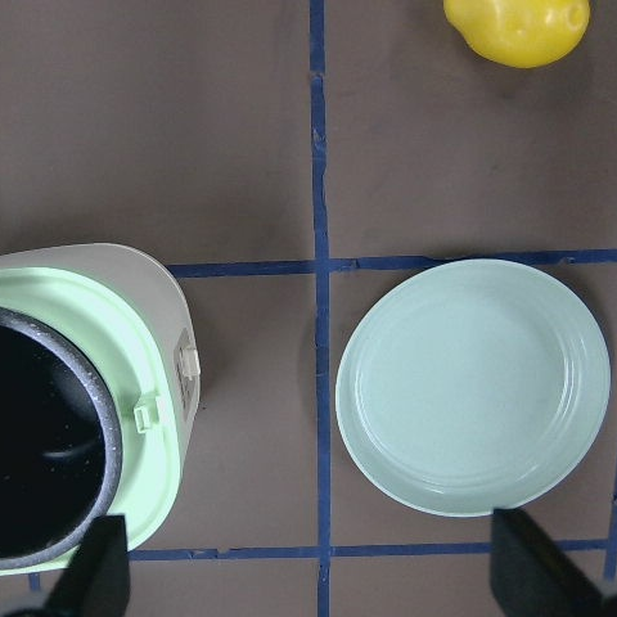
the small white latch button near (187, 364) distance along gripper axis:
19.7 centimetres.
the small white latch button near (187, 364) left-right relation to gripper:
Left.
